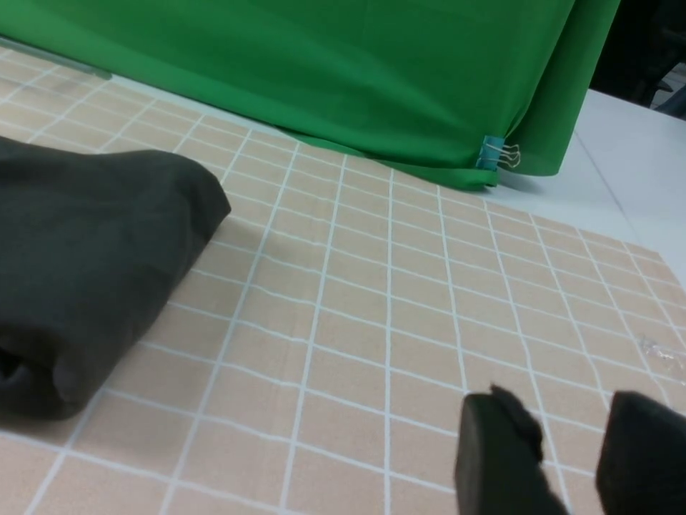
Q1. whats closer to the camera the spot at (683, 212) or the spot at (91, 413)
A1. Should be the spot at (91, 413).

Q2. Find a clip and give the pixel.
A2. (494, 154)

